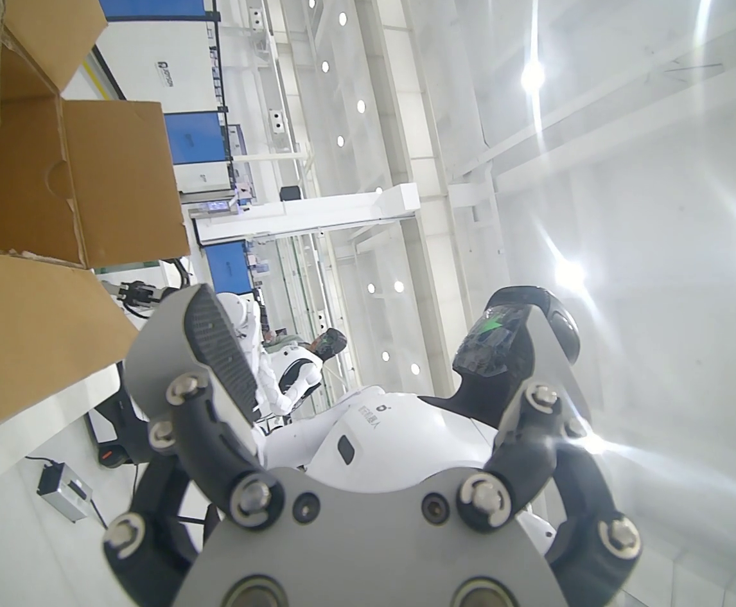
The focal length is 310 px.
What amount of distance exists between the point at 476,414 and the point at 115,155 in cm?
65.8

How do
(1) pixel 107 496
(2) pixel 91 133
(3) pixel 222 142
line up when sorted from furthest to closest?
(3) pixel 222 142 > (1) pixel 107 496 > (2) pixel 91 133

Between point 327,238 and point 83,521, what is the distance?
6412 mm

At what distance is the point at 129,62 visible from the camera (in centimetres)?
255.2

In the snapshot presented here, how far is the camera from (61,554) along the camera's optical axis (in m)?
1.119

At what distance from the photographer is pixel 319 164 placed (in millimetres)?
6498

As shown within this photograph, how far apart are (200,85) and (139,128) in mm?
3595

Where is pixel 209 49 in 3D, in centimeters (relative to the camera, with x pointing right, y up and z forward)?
(-144.0, 229.6, 258.6)

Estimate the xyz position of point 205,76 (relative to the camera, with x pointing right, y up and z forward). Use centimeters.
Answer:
(-164.3, 228.3, 291.9)

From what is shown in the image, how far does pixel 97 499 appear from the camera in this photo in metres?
1.483

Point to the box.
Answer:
(31, 178)

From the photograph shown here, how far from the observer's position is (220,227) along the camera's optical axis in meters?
6.100

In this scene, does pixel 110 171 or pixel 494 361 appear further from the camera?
pixel 494 361

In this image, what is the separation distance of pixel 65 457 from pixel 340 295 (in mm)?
6070

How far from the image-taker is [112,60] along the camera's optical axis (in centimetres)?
249.2

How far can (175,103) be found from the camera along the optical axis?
3.204 metres

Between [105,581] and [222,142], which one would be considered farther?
[222,142]

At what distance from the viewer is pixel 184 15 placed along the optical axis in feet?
7.221
